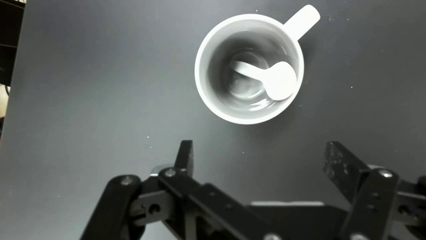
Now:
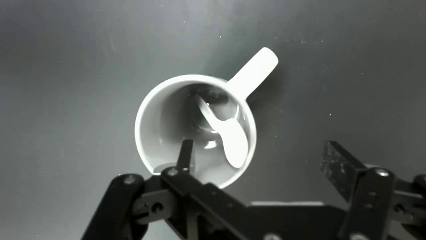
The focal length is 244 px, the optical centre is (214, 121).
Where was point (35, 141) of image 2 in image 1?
[72, 100]
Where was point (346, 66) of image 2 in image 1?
[369, 43]
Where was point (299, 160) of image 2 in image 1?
[321, 130]
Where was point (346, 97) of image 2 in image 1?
[367, 71]
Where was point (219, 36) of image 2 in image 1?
[256, 10]
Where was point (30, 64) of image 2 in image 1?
[77, 27]
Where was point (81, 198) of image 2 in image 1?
[109, 159]
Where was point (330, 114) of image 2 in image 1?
[352, 87]
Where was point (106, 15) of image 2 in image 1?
out of view
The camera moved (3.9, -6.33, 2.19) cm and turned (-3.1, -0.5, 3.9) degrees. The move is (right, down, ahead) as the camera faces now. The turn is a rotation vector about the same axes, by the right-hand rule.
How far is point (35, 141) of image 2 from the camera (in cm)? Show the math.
Match in image 1: (72, 100)
Lens distortion: small
Without the rotation = (72, 100) rotated by (3.1, 0.5, -3.9) degrees = (73, 96)
Shift in y = 96 - 141 = -45 px
Pixels from centre = 96 - 121 = -25 px
Depth = (focal length × move down - pixels from centre × move ahead) / shift = (244 × (-6.33) - (-25) × 2.19) / (-45) = (-1544.52 - (-54.75)) / (-45) = -1489.77 / (-45) = 33.1 cm
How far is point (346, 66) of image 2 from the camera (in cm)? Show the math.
Match in image 1: (369, 43)
Lens distortion: small
Without the rotation = (369, 43) rotated by (3.1, 0.5, -3.9) degrees = (369, 17)
Shift in y = 17 - 66 = -49 px
Pixels from centre = 17 - 121 = -104 px
Depth = (focal length × move down - pixels from centre × move ahead) / shift = (244 × (-6.33) - (-104) × 2.19) / (-49) = (-1544.52 - (-227.76)) / (-49) = -1316.76 / (-49) = 26.9 cm
